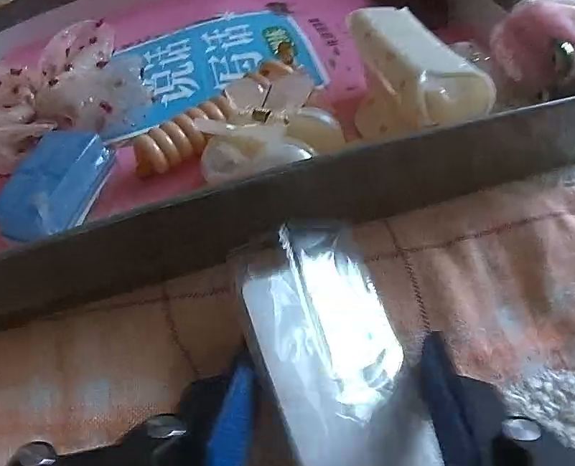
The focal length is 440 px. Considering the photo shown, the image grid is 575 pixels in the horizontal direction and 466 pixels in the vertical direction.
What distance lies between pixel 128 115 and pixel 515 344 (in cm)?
16.0

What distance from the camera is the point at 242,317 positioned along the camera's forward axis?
4.47 inches

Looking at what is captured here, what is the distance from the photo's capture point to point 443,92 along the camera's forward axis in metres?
0.119

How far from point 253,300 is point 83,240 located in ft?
0.155

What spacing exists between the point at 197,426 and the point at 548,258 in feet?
0.397

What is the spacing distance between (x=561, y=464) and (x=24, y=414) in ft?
0.462

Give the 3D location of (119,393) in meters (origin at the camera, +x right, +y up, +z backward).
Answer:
(-0.049, -0.045, -0.115)

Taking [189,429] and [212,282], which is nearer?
[189,429]

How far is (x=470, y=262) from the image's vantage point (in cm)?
13.3

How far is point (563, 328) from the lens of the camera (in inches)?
4.65

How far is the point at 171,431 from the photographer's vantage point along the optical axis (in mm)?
79

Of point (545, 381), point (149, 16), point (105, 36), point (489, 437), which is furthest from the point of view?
point (149, 16)

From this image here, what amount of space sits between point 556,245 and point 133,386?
14.4 cm

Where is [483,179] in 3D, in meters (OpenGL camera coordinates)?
(0.067, 0.019, -0.141)

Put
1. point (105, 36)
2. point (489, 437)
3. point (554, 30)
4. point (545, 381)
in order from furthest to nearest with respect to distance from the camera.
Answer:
point (105, 36)
point (554, 30)
point (545, 381)
point (489, 437)

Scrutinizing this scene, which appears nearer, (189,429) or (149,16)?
(189,429)

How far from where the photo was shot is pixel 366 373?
0.104 metres

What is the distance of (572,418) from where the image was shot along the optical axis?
0.103 metres

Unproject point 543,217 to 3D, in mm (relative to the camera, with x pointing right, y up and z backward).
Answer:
(90, 6, -138)

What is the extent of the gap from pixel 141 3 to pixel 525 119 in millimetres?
247

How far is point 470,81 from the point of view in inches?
4.71

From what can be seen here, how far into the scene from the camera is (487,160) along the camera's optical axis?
5.23 inches

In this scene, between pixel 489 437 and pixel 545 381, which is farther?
pixel 545 381
